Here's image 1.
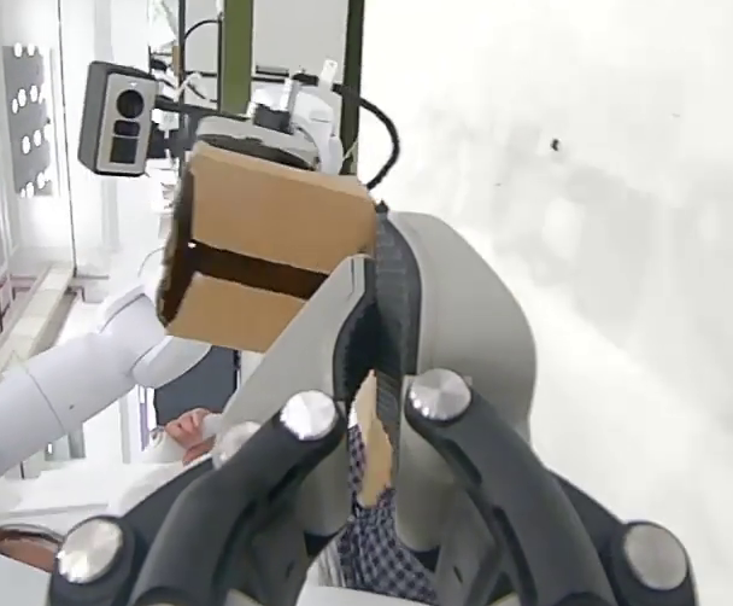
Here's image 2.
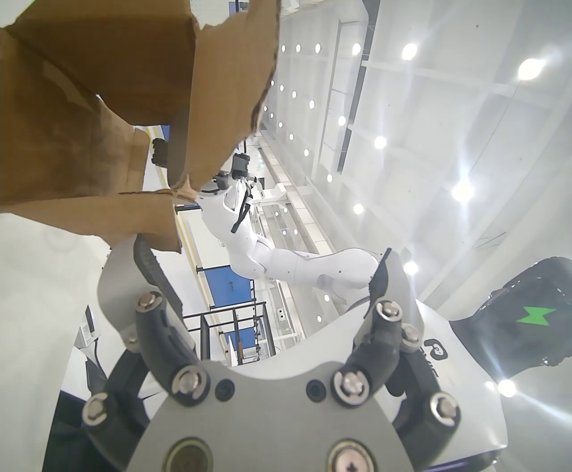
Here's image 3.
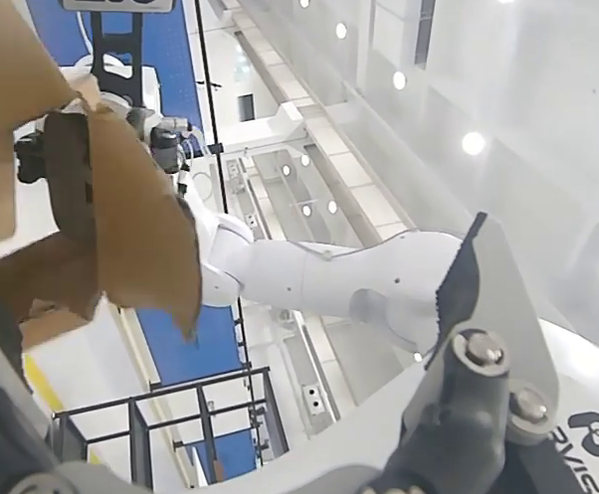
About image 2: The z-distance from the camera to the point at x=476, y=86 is 303.0 cm.
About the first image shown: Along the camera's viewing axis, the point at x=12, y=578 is 44.1 cm out.
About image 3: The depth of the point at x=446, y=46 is 536.3 cm.
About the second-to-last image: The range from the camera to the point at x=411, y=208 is 429.2 cm.
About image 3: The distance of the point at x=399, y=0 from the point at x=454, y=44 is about 97.5 cm.
